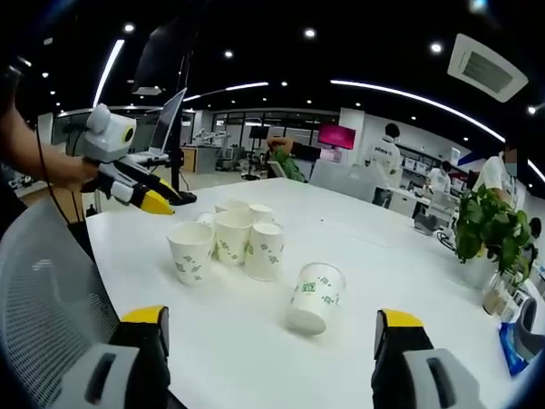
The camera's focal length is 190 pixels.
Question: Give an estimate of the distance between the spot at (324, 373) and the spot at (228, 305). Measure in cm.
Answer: 16.1 centimetres

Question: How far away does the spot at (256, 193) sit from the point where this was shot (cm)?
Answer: 85.0 centimetres

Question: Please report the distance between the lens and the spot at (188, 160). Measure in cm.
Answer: 454.8 centimetres

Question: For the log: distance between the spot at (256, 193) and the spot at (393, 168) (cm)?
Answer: 207.2 centimetres

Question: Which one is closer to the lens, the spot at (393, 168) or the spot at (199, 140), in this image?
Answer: the spot at (393, 168)

